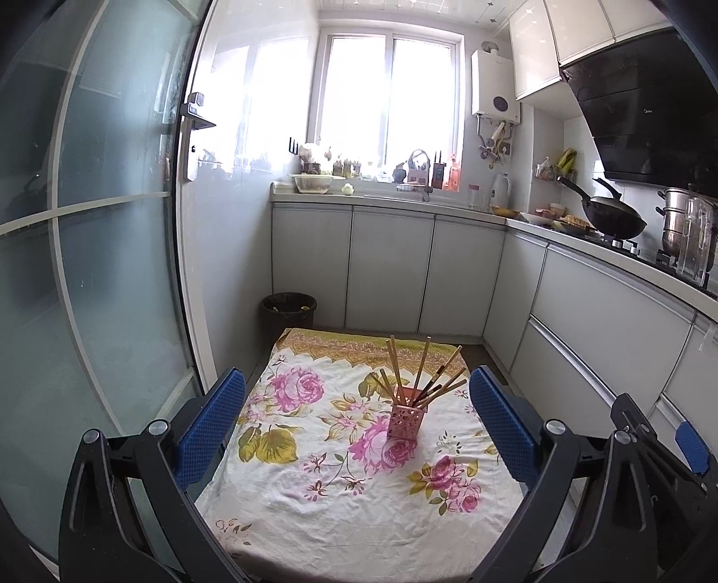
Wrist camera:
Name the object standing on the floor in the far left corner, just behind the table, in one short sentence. It is a dark trash bin.
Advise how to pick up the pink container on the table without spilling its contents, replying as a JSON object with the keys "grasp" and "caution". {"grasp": "Close the gripper gently around the sides of the container, below the rim", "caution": "Keep it upright and move slowly so the sticks inside do not fall out"}
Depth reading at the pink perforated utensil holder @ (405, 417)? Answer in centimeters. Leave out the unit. 53.3
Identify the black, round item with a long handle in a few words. A wok or frying pan
